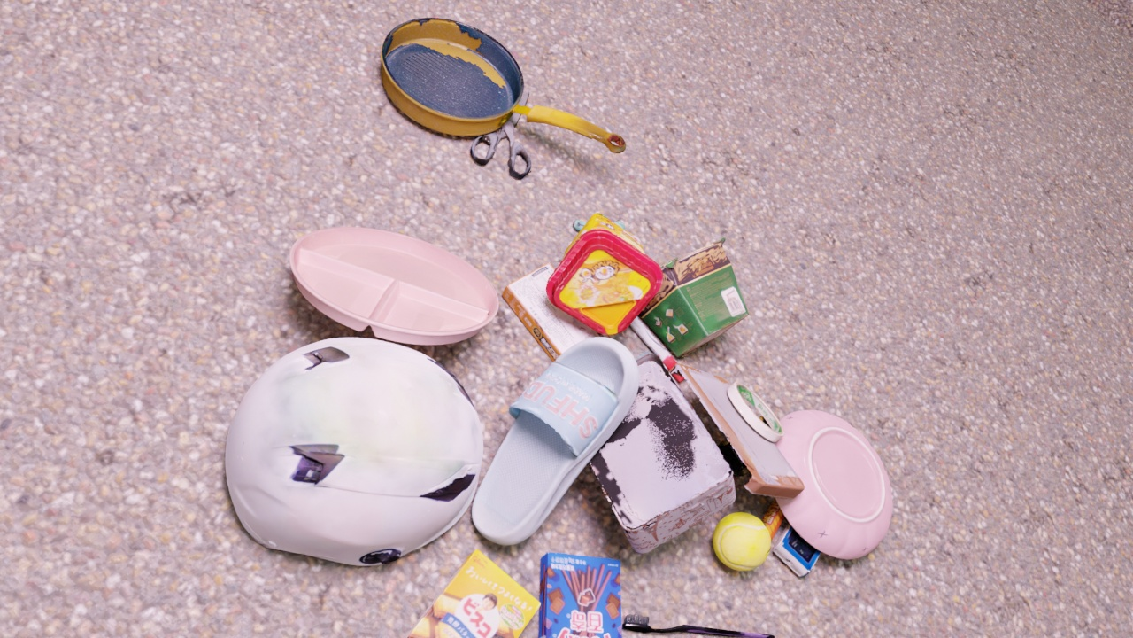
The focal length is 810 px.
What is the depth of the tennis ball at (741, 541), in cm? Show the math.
Edge pixels: (711, 540), (771, 540)
Real size ≈ 6.9 cm
Size in pixels = 771 − 711 = 60 px
Distance from the camera = focal length × real size / size in pixels = 810 × 6.9 / 60 = 93.2 cm
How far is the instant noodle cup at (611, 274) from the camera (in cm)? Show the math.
Edge pixels: (632, 237), (577, 320)
Real size ≈ 12.3 cm
Size in pixels = √((632 − 577)² + (320 − 237)²) = 100 px
Distance from the camera = focal length × real size / size in pixels = 810 × 12.3 / 100 = 99.6 cm
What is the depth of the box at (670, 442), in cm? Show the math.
Edge pixels: (639, 359), (724, 509)
Real size ≈ 19.3 cm
Size in pixels = √((724 − 639)² + (509 − 359)²) = 172 px
Distance from the camera = focal length × real size / size in pixels = 810 × 19.3 / 172 = 90.9 cm
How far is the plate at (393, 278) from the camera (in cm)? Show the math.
Edge pixels: (289, 255), (494, 318)
Real size ≈ 23.5 cm
Size in pixels = √((494 − 289)² + (318 − 255)²) = 214 px
Distance from the camera = focal length × real size / size in pixels = 810 × 23.5 / 214 = 88.9 cm
